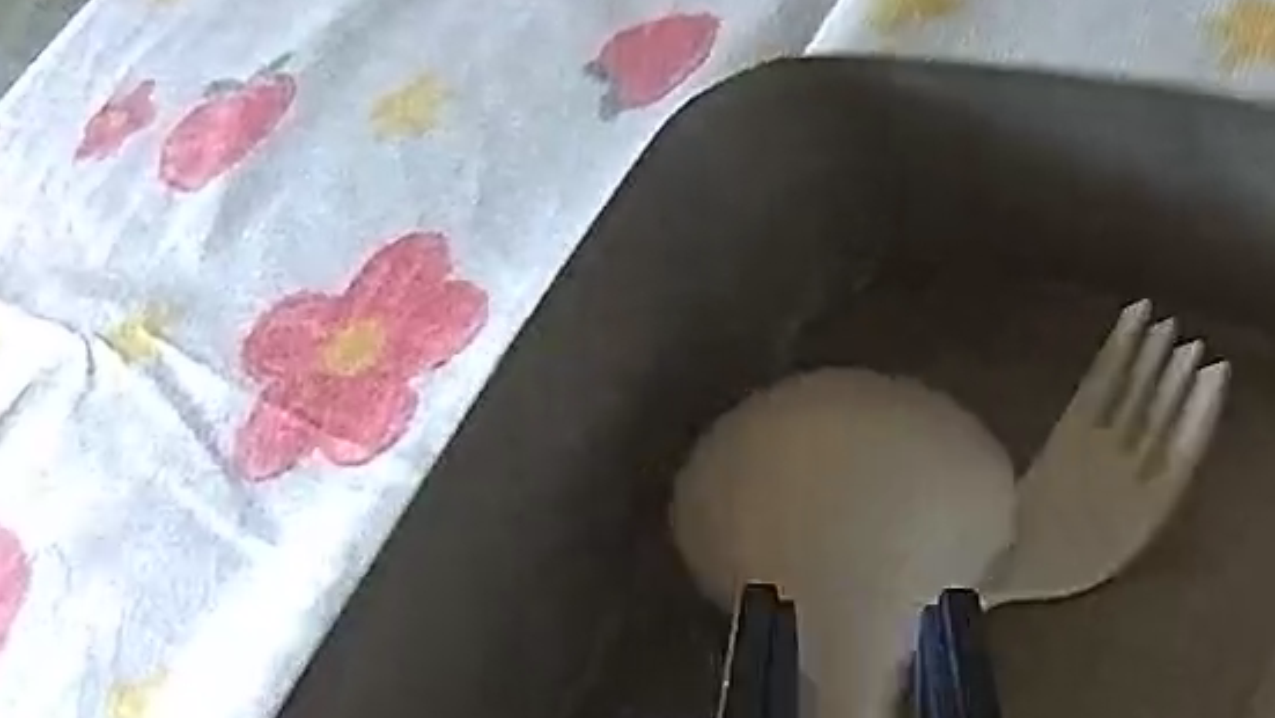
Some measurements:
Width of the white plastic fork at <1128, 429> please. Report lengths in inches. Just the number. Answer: 0.9
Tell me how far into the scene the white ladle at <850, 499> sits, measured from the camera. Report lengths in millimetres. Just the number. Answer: 225
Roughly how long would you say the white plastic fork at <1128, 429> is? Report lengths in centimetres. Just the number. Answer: 4.8
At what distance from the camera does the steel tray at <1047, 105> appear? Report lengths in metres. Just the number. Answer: 0.218
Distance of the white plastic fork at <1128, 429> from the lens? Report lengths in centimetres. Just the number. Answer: 22.2
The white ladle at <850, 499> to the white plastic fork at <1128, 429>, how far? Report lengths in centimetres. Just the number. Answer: 4.5
